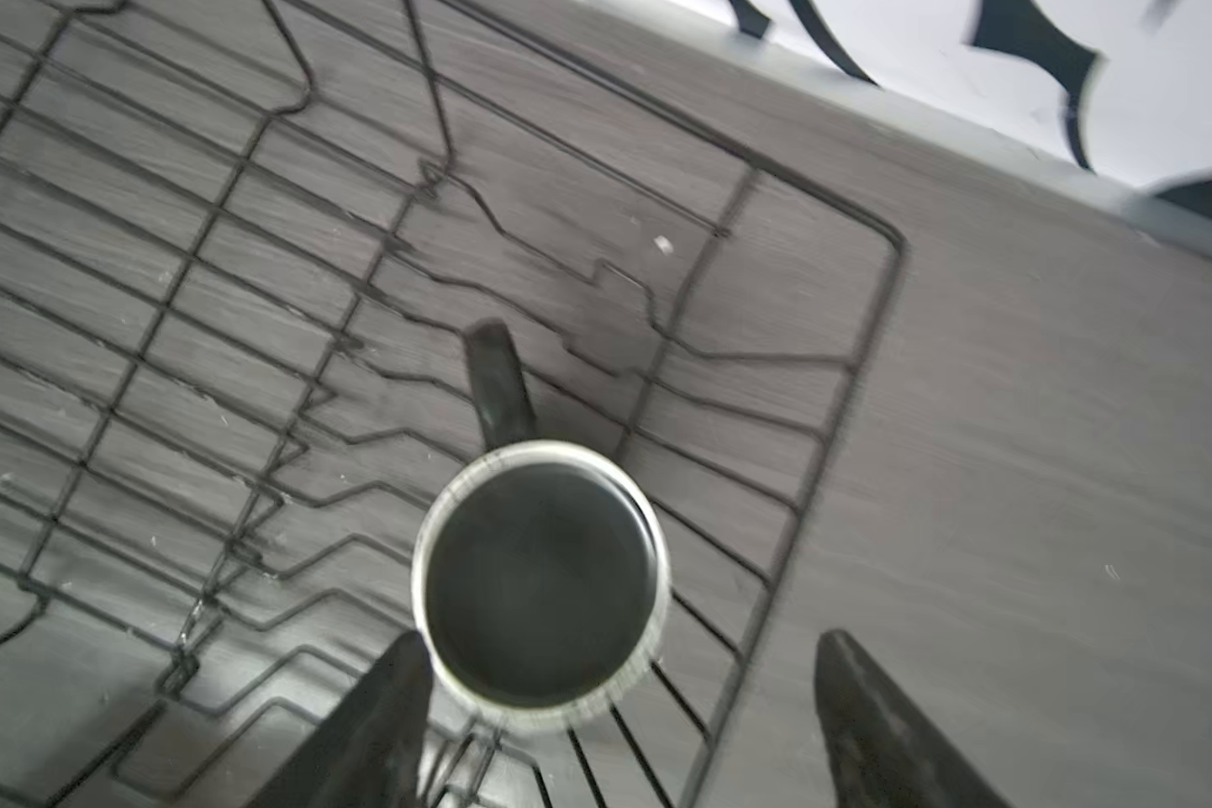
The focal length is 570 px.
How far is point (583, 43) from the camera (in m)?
0.335
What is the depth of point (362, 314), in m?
0.297
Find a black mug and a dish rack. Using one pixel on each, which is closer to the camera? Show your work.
Black mug: at (542, 555), depth ≈ 18.1 cm
Dish rack: at (218, 159), depth ≈ 29.8 cm
Comparison: 18.1 < 29.8
Closer: black mug
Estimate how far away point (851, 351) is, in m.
0.329
